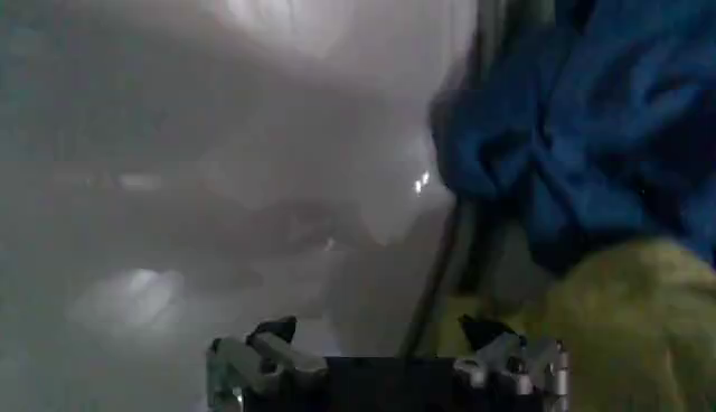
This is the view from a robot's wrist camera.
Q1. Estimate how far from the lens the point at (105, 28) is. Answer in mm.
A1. Looks like 129 mm.

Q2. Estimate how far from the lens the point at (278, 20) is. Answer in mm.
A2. Looks like 161 mm.

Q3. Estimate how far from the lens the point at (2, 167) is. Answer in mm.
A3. Looks like 124 mm.

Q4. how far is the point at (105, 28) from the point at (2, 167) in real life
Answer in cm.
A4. It comes to 5.9 cm.

